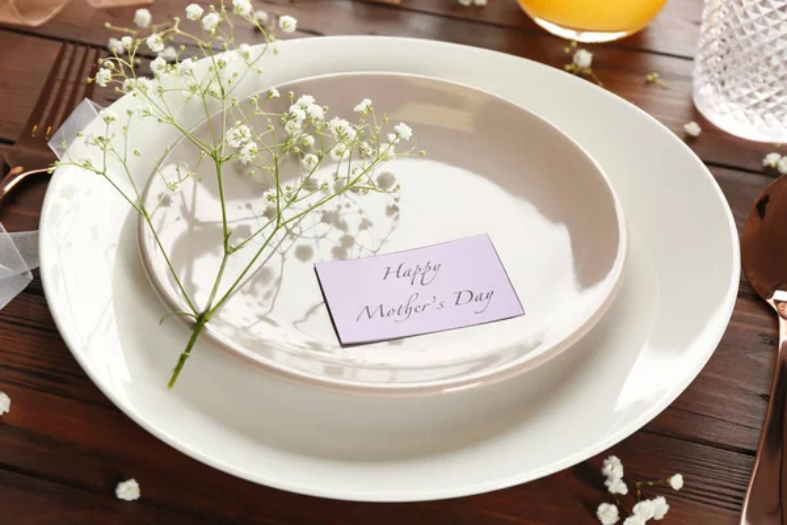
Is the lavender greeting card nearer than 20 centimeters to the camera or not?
nope
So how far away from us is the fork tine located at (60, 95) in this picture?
54.4 centimeters
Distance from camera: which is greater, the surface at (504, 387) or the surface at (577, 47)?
the surface at (577, 47)
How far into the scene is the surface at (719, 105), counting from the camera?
58.2 centimeters
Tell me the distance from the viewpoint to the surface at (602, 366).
42.6 centimeters
